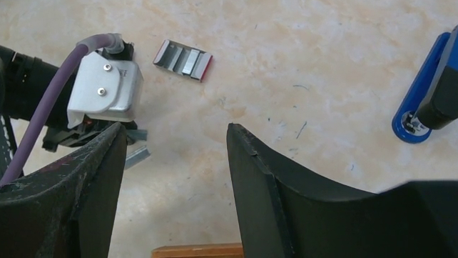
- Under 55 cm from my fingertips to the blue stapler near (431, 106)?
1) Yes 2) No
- 1)
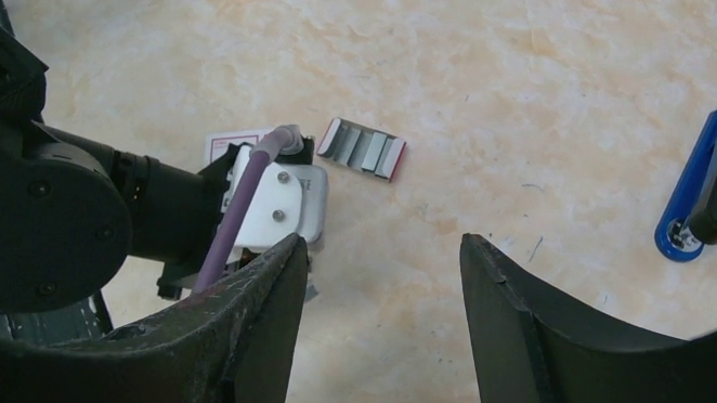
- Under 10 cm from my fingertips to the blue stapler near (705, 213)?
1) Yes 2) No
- 2)
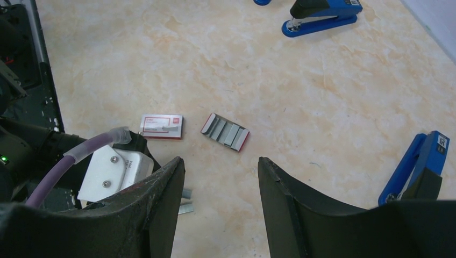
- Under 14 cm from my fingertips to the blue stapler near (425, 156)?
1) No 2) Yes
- 1)
